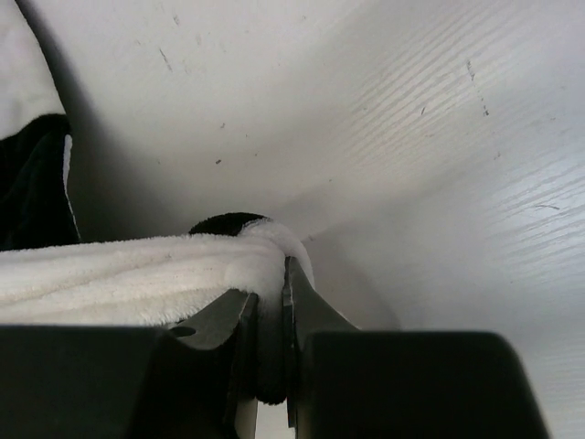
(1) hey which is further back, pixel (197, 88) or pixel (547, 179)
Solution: pixel (197, 88)
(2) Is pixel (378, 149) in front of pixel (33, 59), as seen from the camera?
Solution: Yes.
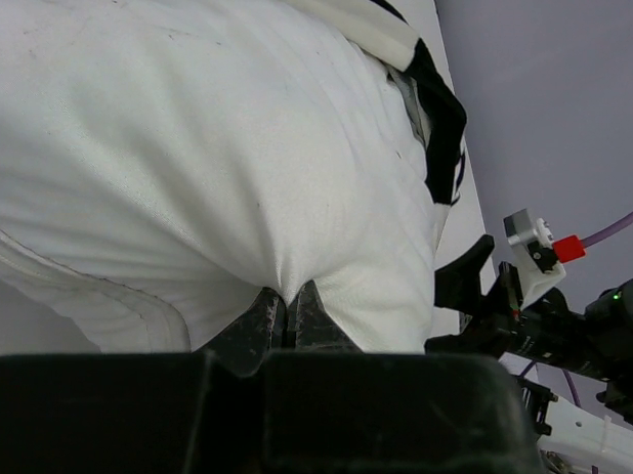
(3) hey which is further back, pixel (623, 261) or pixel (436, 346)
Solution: pixel (623, 261)
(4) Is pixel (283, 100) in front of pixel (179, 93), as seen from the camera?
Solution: No.
